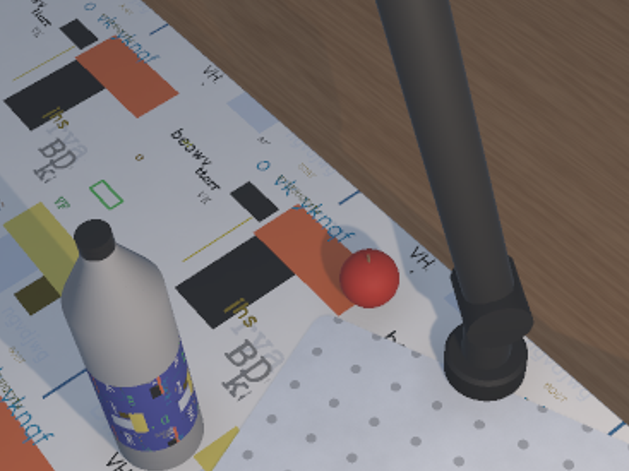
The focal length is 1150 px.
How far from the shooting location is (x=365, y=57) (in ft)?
7.965

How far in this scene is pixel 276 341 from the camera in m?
1.190

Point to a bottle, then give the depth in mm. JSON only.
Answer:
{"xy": [132, 350], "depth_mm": 943}

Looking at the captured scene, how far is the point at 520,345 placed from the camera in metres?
1.127

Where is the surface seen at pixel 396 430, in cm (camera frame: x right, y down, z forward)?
(7.9, 18.9, 111.5)

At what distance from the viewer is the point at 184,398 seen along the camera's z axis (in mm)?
1045

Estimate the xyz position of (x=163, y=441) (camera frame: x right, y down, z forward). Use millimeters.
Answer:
(-140, 191, 1062)

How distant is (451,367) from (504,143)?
3.917 ft

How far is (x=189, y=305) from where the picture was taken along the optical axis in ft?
4.022

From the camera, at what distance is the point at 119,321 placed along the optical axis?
919 mm

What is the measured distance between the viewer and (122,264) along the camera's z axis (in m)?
0.909

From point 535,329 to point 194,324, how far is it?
916 mm

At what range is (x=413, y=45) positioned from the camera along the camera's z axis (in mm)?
779
